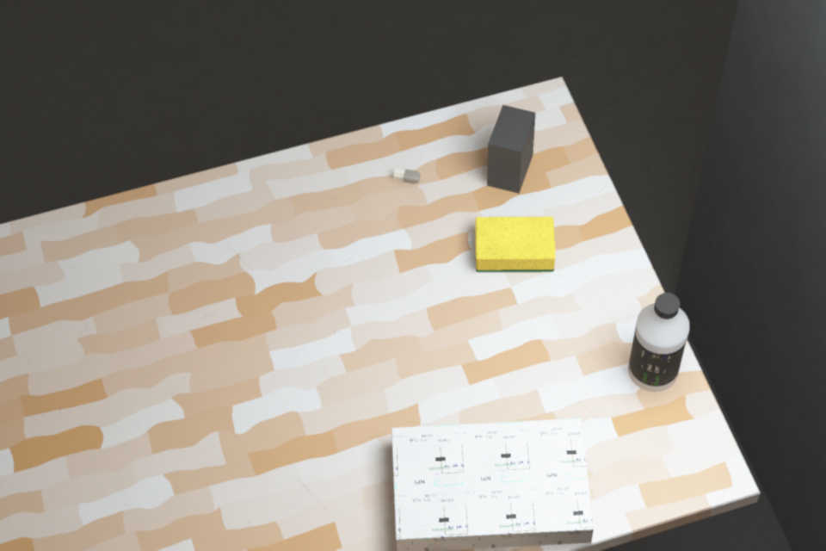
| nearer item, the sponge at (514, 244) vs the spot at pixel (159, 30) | The sponge at (514, 244). |
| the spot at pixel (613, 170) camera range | 314 cm. |
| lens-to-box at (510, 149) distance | 207 cm. |
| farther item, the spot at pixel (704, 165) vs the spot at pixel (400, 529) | The spot at pixel (704, 165). |
